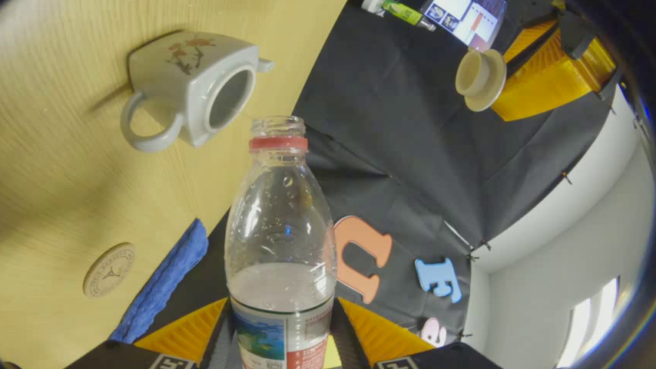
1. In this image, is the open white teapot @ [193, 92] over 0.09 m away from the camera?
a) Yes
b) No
a
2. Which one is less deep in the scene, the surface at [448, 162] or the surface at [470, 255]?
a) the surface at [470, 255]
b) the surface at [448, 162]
b
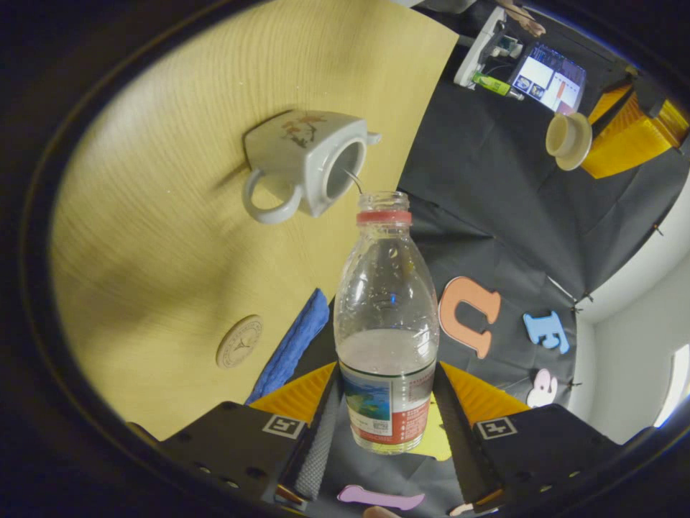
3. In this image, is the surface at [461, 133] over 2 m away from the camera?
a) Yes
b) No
b
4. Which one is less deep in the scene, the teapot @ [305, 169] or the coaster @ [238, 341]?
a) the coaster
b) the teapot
b
